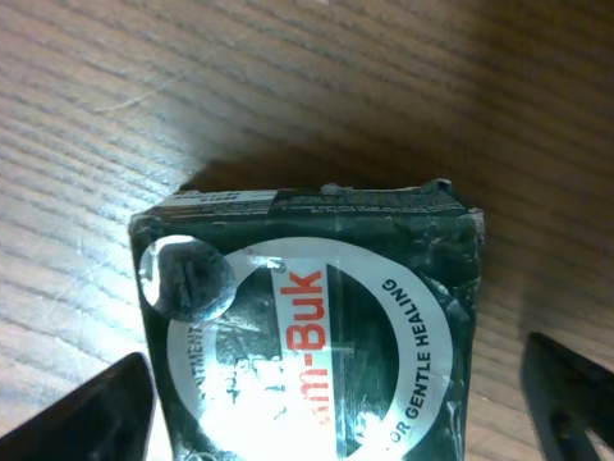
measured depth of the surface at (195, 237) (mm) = 73
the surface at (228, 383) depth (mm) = 81
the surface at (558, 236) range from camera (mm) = 94
